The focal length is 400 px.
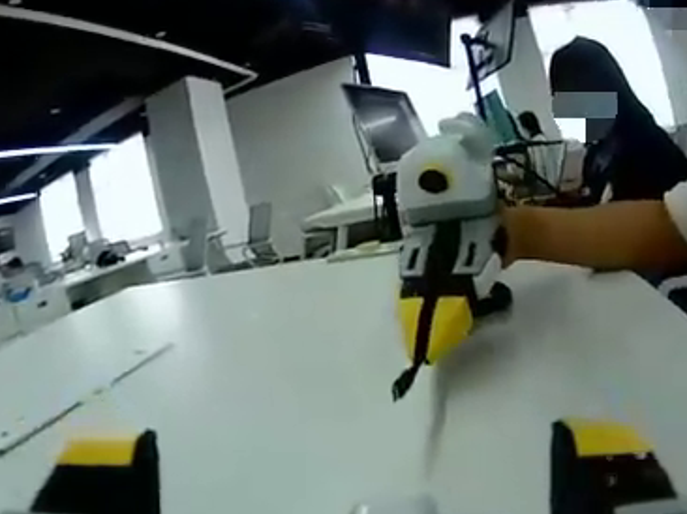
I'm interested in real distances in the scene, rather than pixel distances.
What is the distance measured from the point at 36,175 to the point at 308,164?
4820 mm

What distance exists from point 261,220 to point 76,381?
324.6cm

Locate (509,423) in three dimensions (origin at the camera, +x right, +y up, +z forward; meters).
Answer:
(0.097, -0.098, 0.204)

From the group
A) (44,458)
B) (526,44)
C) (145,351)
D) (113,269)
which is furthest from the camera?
(526,44)

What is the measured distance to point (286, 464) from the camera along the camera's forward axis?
217 mm

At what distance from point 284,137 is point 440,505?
529.9cm

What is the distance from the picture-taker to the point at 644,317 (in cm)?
25.6

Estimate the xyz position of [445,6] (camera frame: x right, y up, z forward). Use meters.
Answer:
(0.321, 0.787, 1.039)

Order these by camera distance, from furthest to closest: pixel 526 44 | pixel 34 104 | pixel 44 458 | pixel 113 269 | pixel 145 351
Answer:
pixel 526 44 → pixel 34 104 → pixel 113 269 → pixel 145 351 → pixel 44 458

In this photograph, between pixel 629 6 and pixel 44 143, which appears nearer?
pixel 629 6

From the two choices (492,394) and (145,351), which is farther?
(145,351)

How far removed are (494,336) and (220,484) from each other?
0.803 feet

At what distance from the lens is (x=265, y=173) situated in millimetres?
5243

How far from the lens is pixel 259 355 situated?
16.00 inches

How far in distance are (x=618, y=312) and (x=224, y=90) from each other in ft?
18.70

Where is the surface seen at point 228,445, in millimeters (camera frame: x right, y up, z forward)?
(-80, -132, 246)

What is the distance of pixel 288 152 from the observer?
5.12 metres

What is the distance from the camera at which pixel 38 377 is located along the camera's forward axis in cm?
42.4

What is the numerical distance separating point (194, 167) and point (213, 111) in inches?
32.01

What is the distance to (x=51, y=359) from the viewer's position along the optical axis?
1.661ft

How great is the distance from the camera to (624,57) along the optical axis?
3559 millimetres

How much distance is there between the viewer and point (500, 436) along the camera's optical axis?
196mm

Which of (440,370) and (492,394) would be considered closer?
(492,394)
